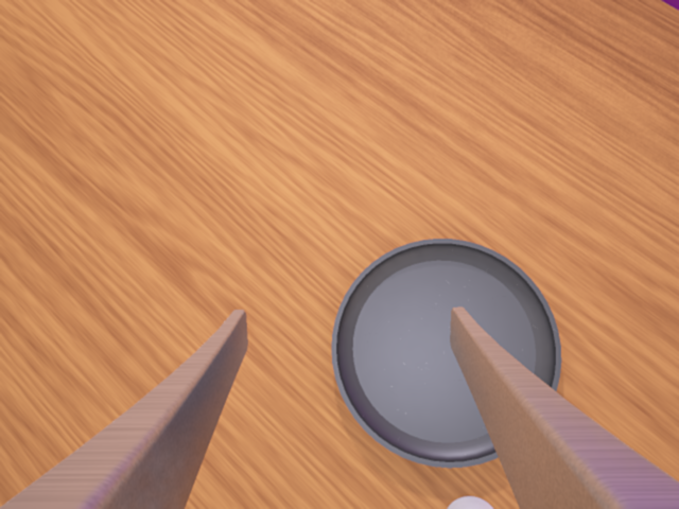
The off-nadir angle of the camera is 15 degrees.
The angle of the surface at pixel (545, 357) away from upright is 58 degrees.
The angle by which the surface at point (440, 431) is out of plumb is 90 degrees.
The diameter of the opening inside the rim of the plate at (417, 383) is 0.129 metres.
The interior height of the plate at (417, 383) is 0.008 metres.
